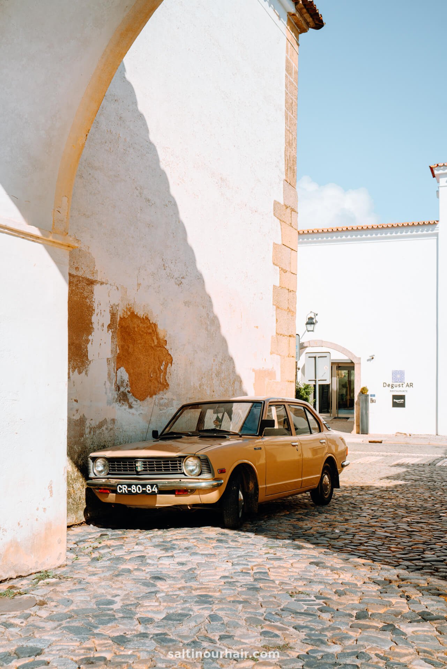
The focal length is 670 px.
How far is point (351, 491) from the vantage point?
10.4 metres

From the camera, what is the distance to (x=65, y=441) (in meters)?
5.61

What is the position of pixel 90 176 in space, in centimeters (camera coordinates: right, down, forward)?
(-158, -188, 799)

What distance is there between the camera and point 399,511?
8453mm

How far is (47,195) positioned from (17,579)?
120 inches

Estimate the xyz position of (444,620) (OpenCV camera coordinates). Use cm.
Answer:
(135, 176, 412)

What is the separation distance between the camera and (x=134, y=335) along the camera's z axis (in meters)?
8.74

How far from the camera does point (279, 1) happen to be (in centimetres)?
1373

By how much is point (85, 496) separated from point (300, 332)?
22.7m

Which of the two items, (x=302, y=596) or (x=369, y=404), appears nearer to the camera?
(x=302, y=596)

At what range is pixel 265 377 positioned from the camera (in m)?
12.8

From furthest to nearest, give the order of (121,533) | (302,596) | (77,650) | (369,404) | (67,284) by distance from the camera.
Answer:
(369,404), (121,533), (67,284), (302,596), (77,650)

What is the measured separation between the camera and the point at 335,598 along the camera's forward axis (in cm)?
453

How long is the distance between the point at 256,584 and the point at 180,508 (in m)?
1.97

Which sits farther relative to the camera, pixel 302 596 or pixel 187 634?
pixel 302 596

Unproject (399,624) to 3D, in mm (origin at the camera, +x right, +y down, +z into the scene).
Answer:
(1054, 1739, 4027)

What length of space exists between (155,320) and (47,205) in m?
3.82

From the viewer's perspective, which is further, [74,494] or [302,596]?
[74,494]

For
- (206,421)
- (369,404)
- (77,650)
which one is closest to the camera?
(77,650)

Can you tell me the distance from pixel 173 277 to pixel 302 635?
6557mm

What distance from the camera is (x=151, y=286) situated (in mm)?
9148

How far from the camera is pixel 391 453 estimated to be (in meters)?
18.8

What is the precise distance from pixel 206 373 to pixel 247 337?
167cm
